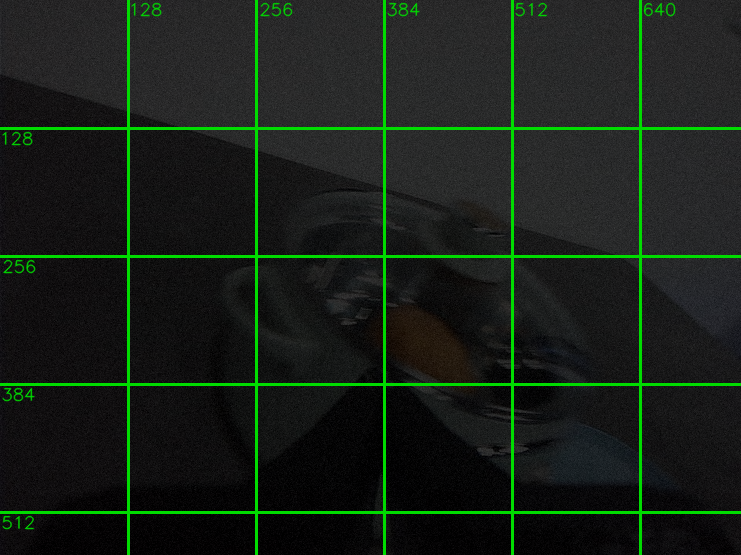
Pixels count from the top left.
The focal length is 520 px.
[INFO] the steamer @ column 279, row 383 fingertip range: 17.5cm.
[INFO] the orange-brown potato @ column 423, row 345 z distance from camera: 35.9cm.
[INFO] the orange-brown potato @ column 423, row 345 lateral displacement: Right 3.0cm.
